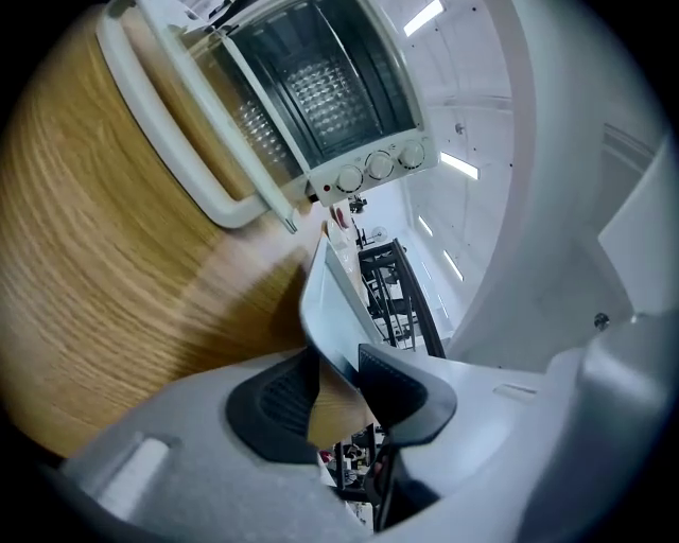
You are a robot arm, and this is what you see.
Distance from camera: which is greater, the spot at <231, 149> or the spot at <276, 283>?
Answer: The spot at <276, 283>
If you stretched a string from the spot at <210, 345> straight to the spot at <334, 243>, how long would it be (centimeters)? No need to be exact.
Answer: 33 centimetres
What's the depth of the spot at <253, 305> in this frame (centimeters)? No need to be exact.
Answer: 12 centimetres
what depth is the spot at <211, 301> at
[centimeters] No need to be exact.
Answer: 9 centimetres
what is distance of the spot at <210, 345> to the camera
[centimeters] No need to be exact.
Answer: 8 centimetres
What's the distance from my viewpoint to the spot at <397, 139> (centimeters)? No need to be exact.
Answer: 23 centimetres
